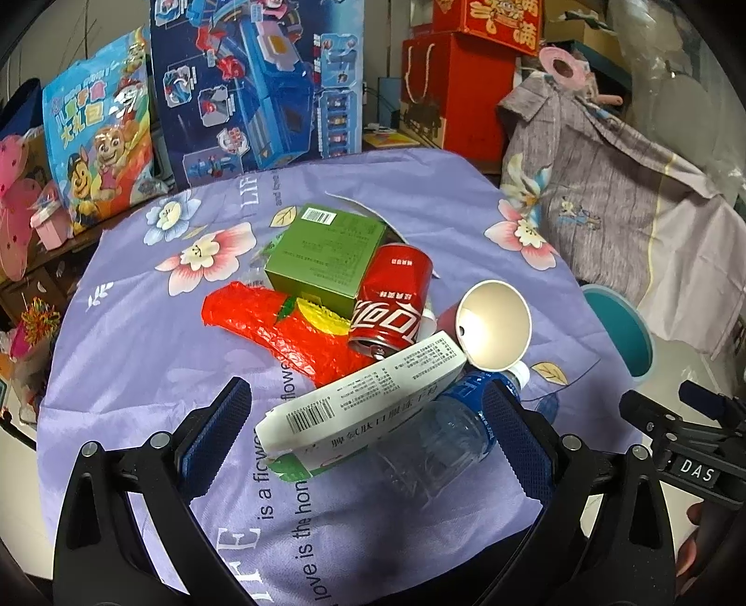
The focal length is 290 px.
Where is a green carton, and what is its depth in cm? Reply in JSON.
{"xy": [320, 261], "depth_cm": 26.8}
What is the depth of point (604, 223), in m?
0.505
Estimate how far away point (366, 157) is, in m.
0.546
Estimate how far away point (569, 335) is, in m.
0.294
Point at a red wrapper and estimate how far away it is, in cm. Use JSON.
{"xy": [301, 333], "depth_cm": 24.5}
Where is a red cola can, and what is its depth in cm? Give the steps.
Position in the image: (392, 295)
Endpoints: (358, 293), (423, 310)
Apparent size = sqrt((423 - 358)^2 + (310 - 293)^2) = 67 px
Actual size: about 5.6 cm
Depth = focal length * actual size / apparent size = 290 * 5.6 / 67 = 24.2 cm
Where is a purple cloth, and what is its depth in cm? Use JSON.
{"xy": [138, 361], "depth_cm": 26.8}
